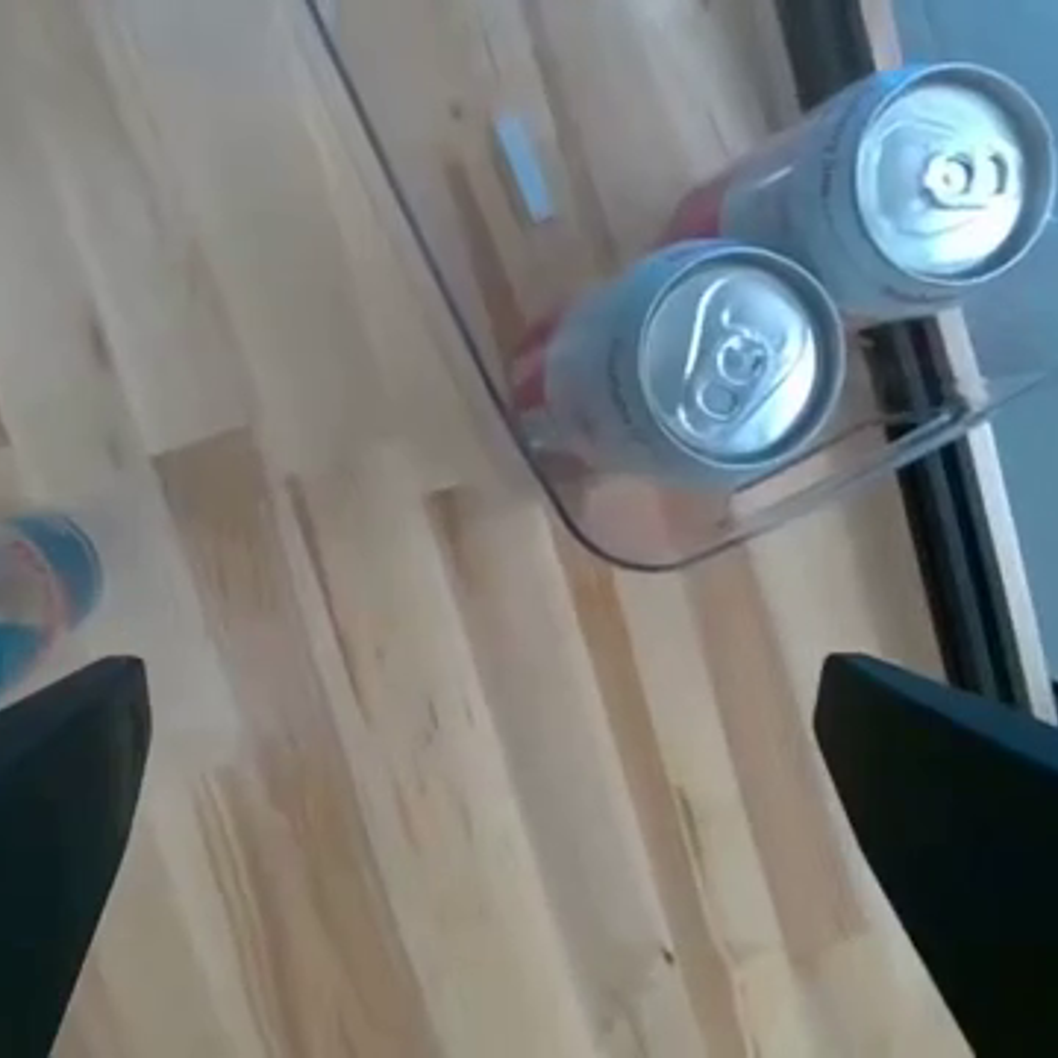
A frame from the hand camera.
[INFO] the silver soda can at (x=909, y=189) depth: 9 in
